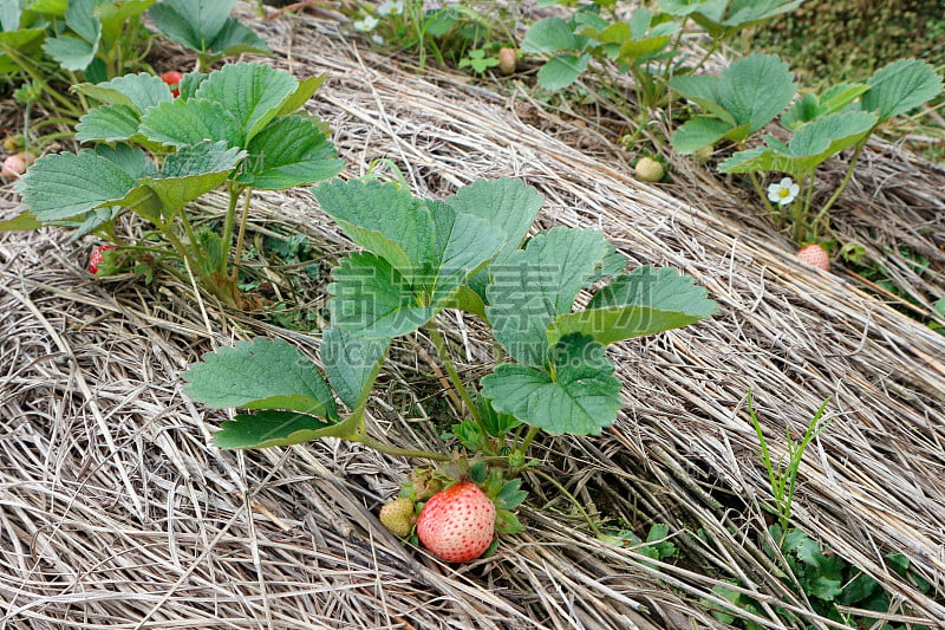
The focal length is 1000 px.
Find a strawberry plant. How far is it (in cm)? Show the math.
Position in the image: (473, 284)
Edges: (184, 378), (699, 288)
Span in the image = √((699 − 184)² + (378 − 288)²) = 523 px
Actual span ≈ 21.4 cm
Depth = focal length × actual span ÷ span in the image = 1000 × 21.4 ÷ 523 = 40.9 cm
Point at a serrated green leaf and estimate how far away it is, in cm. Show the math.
Position in the image: (637, 307)
Edges: (548, 328), (705, 291)
Span in the image = √((705 − 548)² + (328 − 291)²) = 161 px
Actual span ≈ 6.4 cm
Depth = focal length × actual span ÷ span in the image = 1000 × 6.4 ÷ 161 = 39.8 cm
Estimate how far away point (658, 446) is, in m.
0.493
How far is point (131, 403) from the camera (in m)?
0.495
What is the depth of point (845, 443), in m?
0.501
